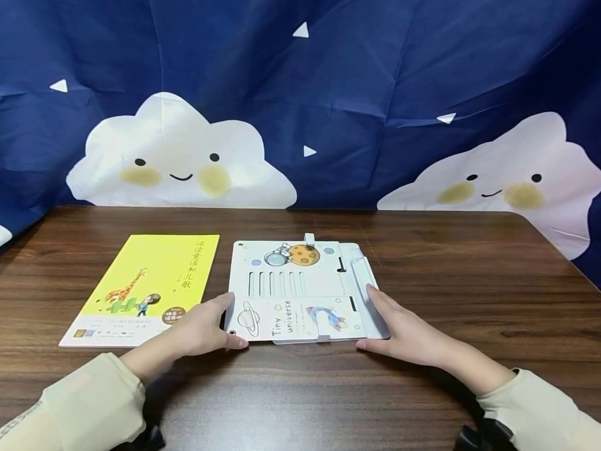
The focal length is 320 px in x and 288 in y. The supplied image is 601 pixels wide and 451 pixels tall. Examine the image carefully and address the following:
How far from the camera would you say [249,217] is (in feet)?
2.153

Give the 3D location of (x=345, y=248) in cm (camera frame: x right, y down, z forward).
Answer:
(8.2, 4.6, 57.7)

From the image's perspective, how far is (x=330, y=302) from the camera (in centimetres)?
47.1

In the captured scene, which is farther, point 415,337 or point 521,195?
point 521,195

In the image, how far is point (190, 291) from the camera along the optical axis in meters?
0.490

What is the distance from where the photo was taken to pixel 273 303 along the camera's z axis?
464 millimetres

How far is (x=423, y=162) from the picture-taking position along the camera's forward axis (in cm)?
55.7

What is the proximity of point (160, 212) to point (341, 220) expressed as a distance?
0.390m

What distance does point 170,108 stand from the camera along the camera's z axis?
529 mm

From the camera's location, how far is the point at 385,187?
0.609 metres

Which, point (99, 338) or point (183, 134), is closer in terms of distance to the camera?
point (99, 338)

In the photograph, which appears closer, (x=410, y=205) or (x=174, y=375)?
(x=174, y=375)

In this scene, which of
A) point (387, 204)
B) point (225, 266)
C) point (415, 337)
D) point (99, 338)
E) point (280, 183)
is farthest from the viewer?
point (387, 204)

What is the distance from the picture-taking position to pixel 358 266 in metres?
0.542

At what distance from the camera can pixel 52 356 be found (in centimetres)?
40.0

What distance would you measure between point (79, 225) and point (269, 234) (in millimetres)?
391

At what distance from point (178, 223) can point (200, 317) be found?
328 millimetres

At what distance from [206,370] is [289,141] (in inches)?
16.72

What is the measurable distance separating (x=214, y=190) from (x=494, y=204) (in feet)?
1.944

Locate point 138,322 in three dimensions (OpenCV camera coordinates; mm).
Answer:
(-230, 153, 443)

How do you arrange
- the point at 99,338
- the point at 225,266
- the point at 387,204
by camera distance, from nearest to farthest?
1. the point at 99,338
2. the point at 225,266
3. the point at 387,204

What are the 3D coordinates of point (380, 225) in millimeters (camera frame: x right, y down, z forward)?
(163, 1, 649)

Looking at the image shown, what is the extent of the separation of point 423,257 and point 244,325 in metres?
0.341
